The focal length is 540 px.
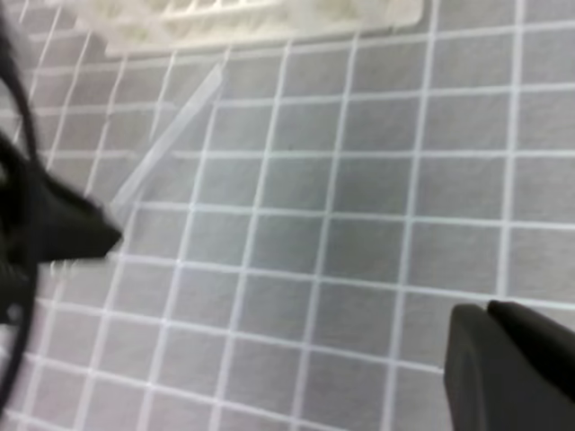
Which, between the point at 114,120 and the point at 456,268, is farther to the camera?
the point at 114,120

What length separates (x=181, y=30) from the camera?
393 millimetres

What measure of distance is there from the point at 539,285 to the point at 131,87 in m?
0.314

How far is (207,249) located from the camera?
34.5cm

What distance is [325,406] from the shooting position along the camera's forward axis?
0.285 meters

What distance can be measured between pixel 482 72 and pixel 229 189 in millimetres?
164

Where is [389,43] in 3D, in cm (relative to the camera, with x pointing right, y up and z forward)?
(6.9, 11.6, 33.9)

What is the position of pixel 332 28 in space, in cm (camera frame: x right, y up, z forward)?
(3.5, 13.0, 35.3)

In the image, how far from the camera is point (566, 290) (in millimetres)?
257

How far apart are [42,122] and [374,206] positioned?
11.45 inches

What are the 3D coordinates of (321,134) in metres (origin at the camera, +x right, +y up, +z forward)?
(0.027, 0.060, 0.338)

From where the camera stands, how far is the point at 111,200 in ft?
1.280

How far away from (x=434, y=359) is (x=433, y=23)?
198 millimetres

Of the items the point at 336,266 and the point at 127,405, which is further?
the point at 127,405

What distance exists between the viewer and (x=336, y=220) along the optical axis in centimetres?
31.6

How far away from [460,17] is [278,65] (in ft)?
0.384

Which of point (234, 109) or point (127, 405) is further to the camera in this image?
point (234, 109)

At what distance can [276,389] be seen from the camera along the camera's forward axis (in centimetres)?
29.8

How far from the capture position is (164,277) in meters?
0.351

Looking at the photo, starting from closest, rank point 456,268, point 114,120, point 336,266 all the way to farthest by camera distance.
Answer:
point 456,268 < point 336,266 < point 114,120

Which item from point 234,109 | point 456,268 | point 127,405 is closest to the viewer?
point 456,268

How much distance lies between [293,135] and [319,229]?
0.222 ft

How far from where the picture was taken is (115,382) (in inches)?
13.41
